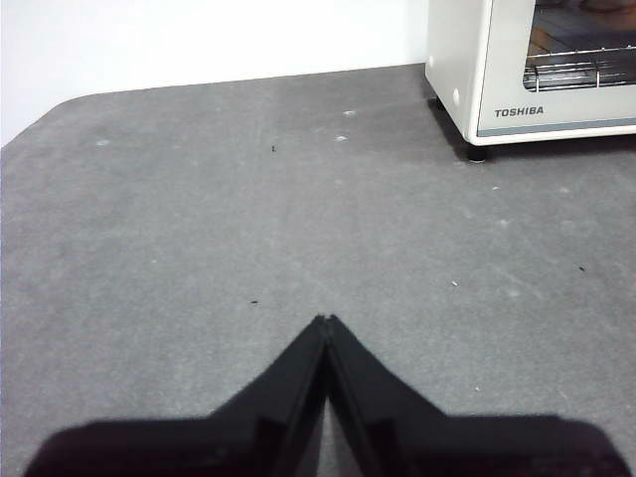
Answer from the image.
How far the fingers are from the oven? Reply in plain English.

The separation between the fingertips and the oven measures 33.6cm.

